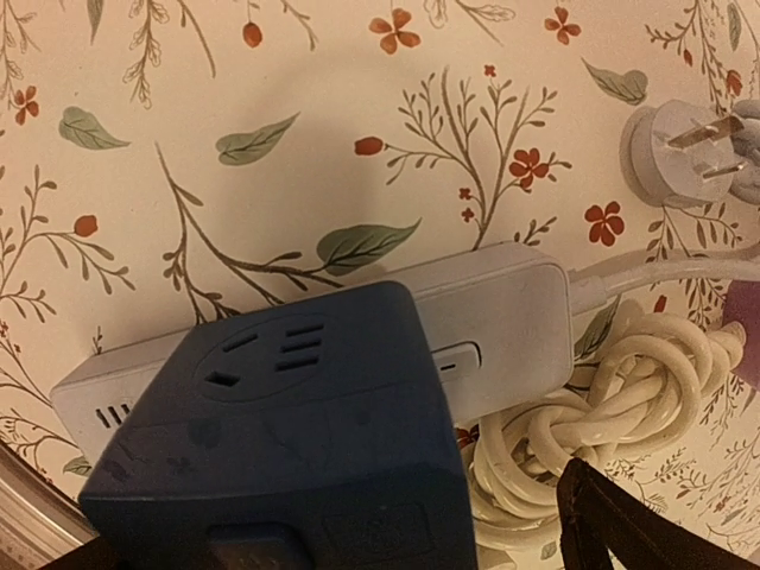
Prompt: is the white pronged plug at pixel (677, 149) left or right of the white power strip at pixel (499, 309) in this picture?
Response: right

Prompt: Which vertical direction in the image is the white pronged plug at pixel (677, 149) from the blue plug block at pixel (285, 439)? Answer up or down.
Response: up

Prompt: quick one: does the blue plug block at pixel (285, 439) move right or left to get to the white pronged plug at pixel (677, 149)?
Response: right

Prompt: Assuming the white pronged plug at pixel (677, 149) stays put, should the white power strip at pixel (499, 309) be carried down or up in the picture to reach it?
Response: up

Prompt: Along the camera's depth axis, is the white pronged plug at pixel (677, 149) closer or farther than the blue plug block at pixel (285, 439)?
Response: farther

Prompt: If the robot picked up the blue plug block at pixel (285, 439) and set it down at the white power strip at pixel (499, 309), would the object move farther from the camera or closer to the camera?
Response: farther

